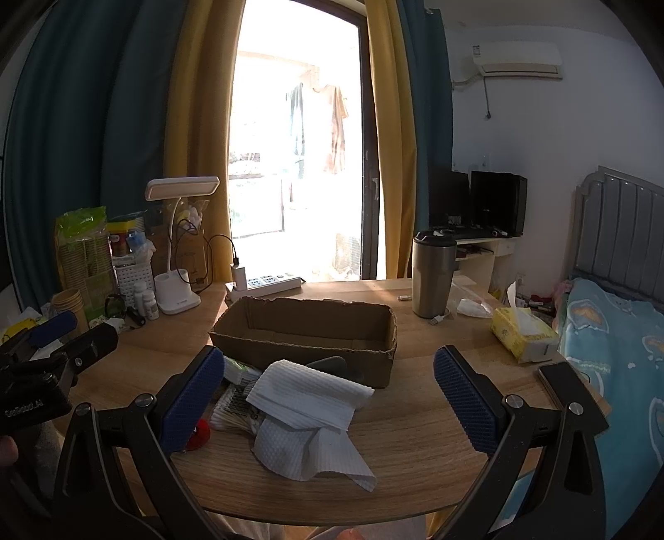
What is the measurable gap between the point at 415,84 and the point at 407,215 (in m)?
0.696

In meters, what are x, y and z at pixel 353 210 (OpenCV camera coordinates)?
(0.151, -0.363, 1.469)

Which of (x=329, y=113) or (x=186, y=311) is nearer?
(x=186, y=311)

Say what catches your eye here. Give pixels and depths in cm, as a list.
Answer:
- table (415, 436): 23.0 cm
- towel (307, 399): 23.3 cm
- box (307, 337): 43.4 cm
- tumbler (432, 278): 44.9 cm

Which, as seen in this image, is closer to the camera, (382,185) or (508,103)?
(382,185)

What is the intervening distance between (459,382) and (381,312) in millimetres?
326

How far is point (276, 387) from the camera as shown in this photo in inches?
9.11

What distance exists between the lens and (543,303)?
148.2 centimetres

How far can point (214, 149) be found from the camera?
2.121ft

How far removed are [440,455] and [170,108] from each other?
983 mm

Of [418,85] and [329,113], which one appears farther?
[329,113]

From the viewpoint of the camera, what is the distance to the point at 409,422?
25.1 cm

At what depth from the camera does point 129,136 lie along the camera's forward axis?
1.726 ft

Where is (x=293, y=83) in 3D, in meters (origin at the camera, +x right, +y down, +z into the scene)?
(-0.221, -1.197, 1.291)

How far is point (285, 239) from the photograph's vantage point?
4.820 feet

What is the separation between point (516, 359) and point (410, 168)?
0.988 meters

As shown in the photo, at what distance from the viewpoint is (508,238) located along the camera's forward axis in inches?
55.54

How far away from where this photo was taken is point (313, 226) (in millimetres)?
1478
